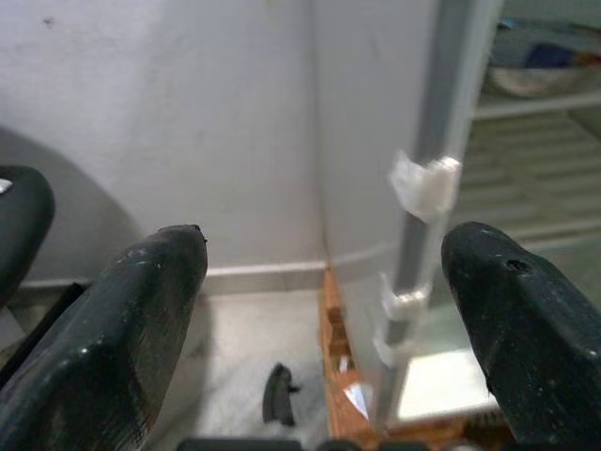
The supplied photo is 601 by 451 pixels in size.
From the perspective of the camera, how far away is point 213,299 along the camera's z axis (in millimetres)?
994

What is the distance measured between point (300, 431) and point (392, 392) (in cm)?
40.1

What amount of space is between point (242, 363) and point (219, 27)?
68.0 centimetres

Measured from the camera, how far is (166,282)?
75 millimetres

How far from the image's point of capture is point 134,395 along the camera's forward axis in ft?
0.212

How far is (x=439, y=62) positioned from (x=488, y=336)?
145 mm

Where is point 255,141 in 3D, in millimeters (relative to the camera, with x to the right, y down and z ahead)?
(-89, -163, 727)

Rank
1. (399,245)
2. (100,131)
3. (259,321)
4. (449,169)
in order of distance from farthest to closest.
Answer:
1. (259,321)
2. (100,131)
3. (399,245)
4. (449,169)

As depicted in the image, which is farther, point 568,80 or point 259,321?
point 259,321

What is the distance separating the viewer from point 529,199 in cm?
45.6

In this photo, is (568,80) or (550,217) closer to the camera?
(568,80)

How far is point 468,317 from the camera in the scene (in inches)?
3.57

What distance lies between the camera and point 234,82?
649 mm

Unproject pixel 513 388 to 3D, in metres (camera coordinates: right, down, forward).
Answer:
(0.041, 0.031, 0.074)

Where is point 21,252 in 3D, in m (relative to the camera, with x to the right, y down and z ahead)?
(-0.404, 0.036, 0.546)

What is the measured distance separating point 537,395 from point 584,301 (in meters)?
0.018

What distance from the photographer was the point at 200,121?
2.281ft

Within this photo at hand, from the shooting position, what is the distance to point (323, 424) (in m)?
0.773

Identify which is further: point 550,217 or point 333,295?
point 333,295

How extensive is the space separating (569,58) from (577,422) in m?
0.340

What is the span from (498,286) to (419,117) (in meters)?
0.150

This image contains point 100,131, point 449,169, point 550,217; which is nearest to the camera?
point 449,169

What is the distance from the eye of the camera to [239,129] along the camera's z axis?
2.320 ft
